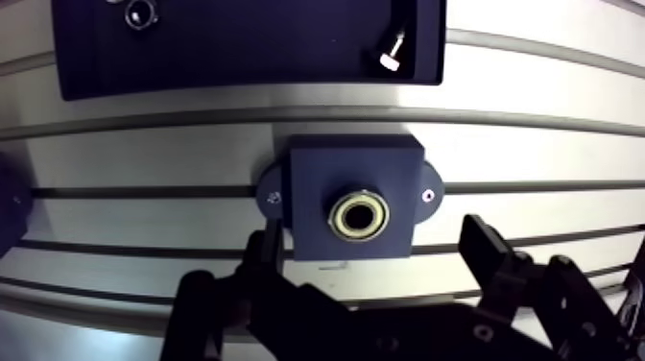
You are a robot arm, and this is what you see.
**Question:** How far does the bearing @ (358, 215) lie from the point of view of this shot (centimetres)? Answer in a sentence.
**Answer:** Relative to the camera, the bearing @ (358, 215) sits at a depth of 21.0 cm.

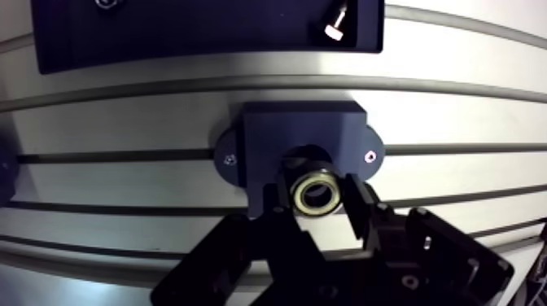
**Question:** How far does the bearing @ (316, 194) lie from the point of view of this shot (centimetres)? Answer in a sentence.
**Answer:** Relative to the camera, the bearing @ (316, 194) sits at a depth of 18.1 cm.

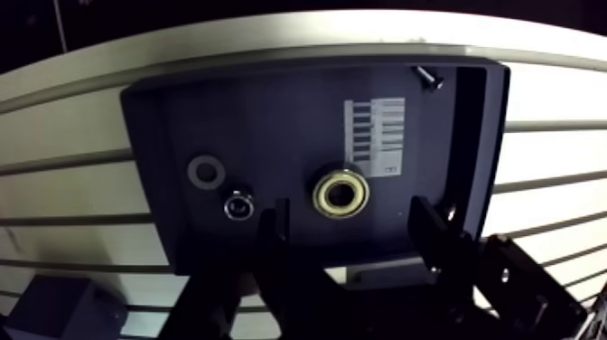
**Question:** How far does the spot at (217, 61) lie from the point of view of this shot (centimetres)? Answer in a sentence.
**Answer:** Relative to the camera, the spot at (217, 61) sits at a depth of 18.4 cm.

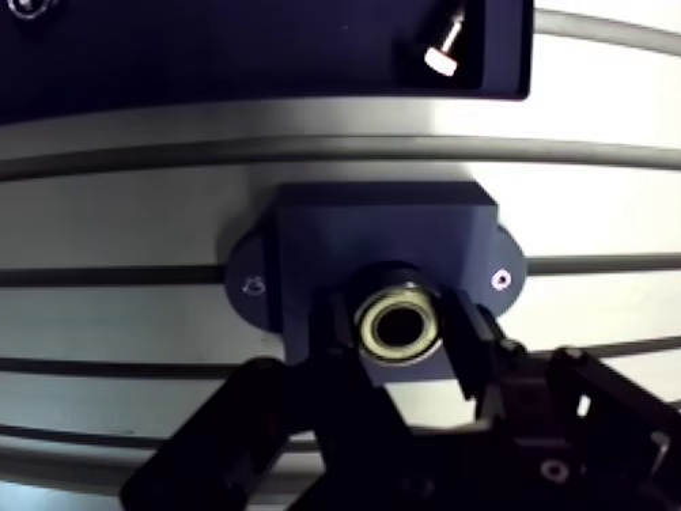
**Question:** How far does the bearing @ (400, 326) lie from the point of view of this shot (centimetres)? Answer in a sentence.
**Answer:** Relative to the camera, the bearing @ (400, 326) sits at a depth of 17.9 cm.

